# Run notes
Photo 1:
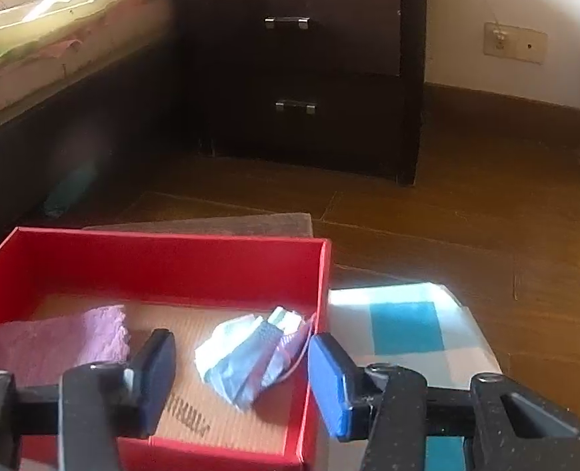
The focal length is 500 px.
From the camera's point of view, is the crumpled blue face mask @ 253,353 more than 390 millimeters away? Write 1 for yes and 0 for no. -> 0
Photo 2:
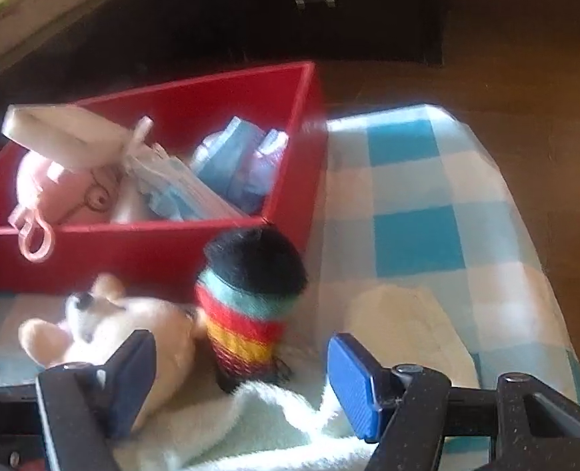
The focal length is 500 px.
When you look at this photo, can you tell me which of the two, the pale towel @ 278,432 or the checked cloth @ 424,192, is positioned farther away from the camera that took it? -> Probably the checked cloth.
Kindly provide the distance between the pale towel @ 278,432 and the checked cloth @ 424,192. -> It comes to 190 millimeters.
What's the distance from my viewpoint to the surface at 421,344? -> 232 millimeters, roughly.
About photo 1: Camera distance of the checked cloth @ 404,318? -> The depth is 377 millimeters.
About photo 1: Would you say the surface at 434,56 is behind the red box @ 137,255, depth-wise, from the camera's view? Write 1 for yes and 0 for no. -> 1
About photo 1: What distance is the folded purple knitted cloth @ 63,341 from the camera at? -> 343 millimeters from the camera.
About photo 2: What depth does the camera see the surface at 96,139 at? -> 273 millimeters, roughly.
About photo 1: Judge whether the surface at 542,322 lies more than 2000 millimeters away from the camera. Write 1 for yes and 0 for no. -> 0
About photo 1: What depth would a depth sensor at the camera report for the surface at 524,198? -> About 983 millimeters.
